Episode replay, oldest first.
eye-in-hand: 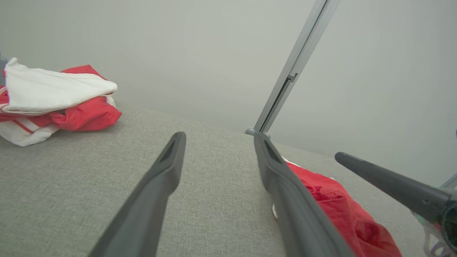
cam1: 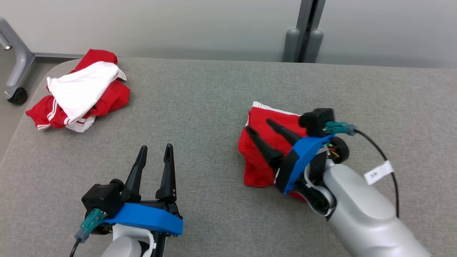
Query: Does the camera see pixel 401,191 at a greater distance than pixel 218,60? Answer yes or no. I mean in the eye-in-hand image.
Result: No
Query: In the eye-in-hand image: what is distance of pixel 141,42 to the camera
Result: 593mm
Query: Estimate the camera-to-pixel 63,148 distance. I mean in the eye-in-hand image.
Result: 238mm
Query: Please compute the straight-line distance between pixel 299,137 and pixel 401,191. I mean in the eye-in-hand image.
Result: 678mm
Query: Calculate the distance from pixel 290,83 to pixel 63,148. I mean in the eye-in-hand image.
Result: 660mm
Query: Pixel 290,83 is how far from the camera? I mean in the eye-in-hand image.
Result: 680mm
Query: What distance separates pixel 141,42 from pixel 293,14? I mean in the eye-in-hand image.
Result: 494mm
